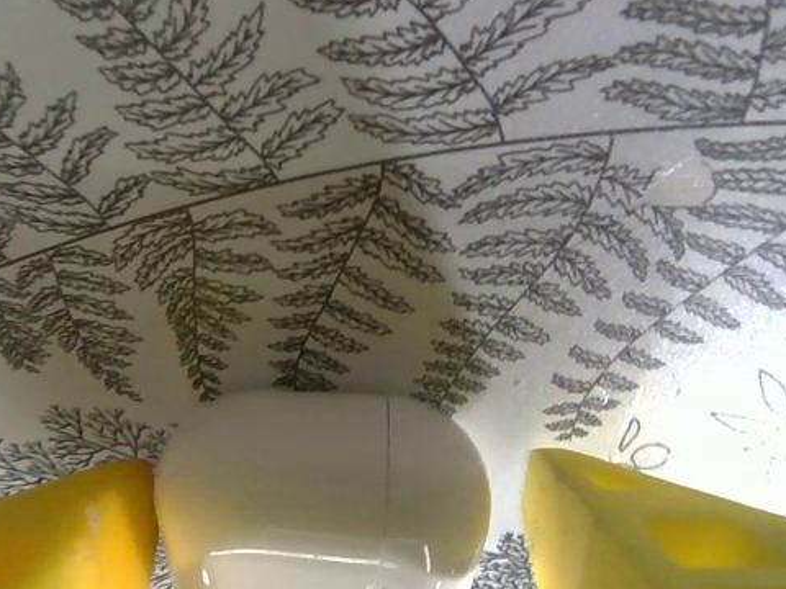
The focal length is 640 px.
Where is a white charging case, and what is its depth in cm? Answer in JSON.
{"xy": [325, 517], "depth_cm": 7.6}
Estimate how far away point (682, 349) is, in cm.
8.4
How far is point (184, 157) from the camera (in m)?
0.071
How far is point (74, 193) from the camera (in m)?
0.074
